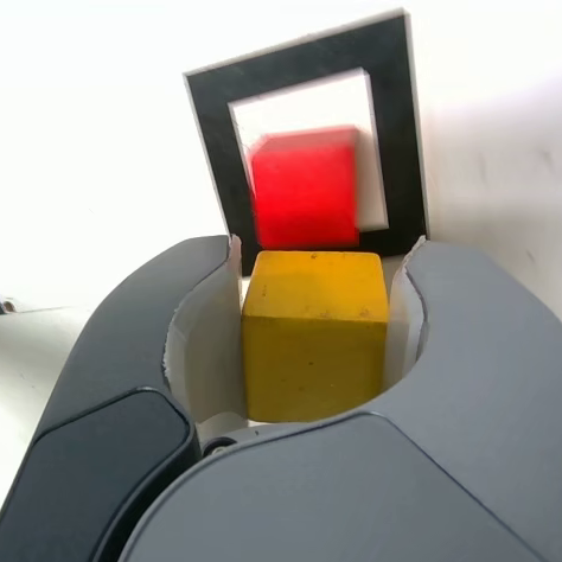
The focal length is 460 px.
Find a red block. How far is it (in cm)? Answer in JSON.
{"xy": [302, 171], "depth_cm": 18.1}
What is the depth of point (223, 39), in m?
0.202
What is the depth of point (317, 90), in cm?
20.2
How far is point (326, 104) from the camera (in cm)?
20.4
